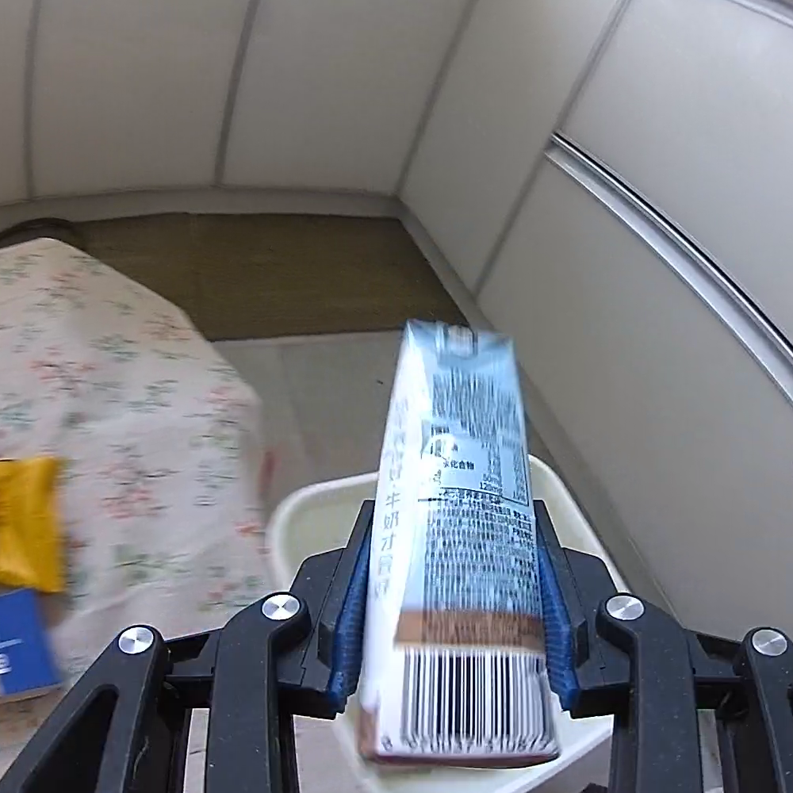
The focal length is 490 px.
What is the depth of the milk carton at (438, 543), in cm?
10.3
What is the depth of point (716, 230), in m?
0.441
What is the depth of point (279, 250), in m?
0.875
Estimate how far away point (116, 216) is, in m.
0.754
